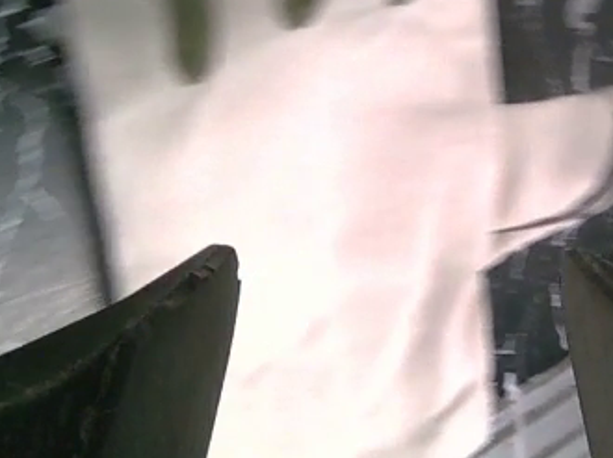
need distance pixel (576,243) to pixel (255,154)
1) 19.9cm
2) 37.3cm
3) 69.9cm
1)
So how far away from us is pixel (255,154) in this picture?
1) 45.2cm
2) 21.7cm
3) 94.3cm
2)
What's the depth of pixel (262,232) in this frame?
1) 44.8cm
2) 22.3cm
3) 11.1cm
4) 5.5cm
2)
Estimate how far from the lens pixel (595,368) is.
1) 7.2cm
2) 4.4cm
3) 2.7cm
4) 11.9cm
4)
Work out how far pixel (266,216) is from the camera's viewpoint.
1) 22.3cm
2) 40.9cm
1)
